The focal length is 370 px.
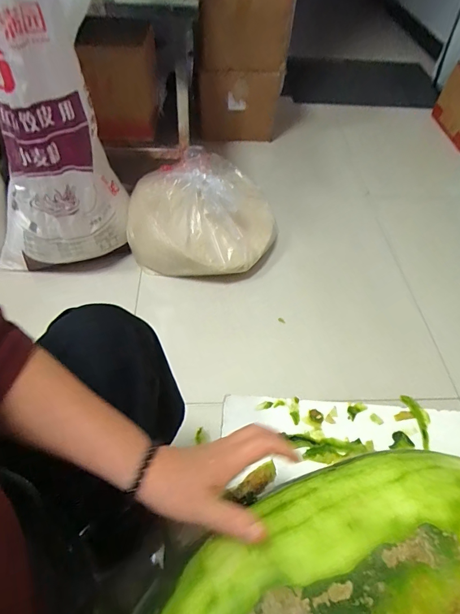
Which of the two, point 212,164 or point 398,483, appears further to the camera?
point 212,164

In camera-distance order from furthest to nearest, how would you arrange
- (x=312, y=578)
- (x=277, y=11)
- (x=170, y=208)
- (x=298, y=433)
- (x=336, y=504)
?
(x=277, y=11), (x=170, y=208), (x=298, y=433), (x=336, y=504), (x=312, y=578)

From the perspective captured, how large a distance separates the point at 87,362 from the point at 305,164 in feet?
4.170

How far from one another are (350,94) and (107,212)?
1.336 meters

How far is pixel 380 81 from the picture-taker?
1679 millimetres

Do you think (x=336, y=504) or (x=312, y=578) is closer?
(x=312, y=578)

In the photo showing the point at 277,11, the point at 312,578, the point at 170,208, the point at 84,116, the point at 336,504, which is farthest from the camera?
the point at 277,11

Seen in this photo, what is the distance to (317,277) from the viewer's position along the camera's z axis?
3.672ft

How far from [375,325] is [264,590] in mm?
888

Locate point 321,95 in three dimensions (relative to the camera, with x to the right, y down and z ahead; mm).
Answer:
(421, -967, 1695)

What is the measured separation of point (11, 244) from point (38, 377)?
830 millimetres

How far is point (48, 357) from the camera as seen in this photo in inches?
13.97

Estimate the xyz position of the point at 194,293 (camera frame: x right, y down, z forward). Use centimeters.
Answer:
(-10.6, -4.1, 108.9)

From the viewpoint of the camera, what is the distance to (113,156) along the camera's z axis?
1.188 m

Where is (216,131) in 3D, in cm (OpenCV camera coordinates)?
(-5.4, -69.0, 145.6)

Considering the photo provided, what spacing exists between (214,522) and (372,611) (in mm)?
142

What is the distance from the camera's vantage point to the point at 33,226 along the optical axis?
0.951m

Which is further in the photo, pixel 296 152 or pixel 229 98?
pixel 296 152

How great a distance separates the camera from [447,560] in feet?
1.048

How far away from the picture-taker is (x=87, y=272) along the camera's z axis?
1.073 m

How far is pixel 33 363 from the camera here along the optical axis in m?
0.341

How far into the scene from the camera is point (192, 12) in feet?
2.903

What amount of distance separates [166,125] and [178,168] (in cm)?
33.4
